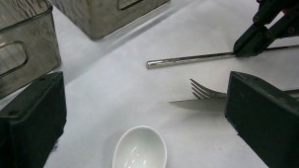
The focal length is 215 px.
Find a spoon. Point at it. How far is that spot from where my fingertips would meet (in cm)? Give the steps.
Where the fingertips would meet: pixel (147, 82), depth ~ 11.4 cm
Spoon: pixel (137, 157), depth ~ 18.8 cm
Forward = object depth - fingertip depth = 18.8 - 11.4 = 7.4 cm
Right of the fingertips ~ -0.2 cm
Down from the fingertips ~ 7.1 cm
Distance = sqrt(forward**2 + right**2 + down**2) = sqrt(7.4**2 + (-0.2)**2 + 7.1**2) = 10.3 cm
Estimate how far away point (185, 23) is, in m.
0.303
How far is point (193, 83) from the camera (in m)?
0.225
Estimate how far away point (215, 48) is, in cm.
27.8
